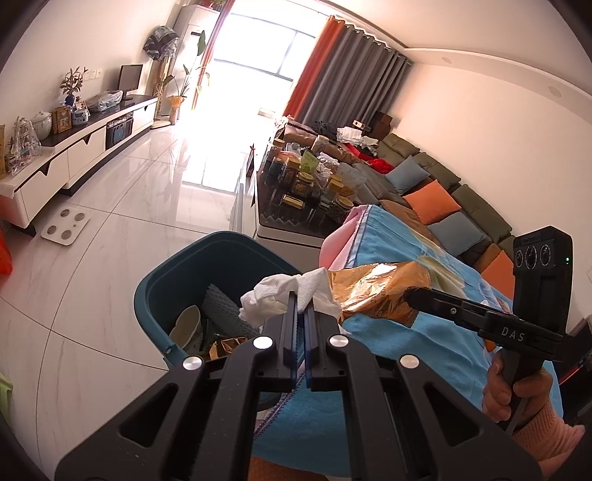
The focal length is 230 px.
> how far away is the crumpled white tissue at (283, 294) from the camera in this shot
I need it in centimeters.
11.6 cm
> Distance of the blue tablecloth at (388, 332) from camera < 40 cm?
Yes
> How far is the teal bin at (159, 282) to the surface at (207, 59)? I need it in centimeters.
354.6 cm
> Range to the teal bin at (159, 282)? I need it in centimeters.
22.0 cm
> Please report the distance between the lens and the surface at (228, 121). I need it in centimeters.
315.5 cm
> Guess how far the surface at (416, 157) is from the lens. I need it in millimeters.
2230 mm
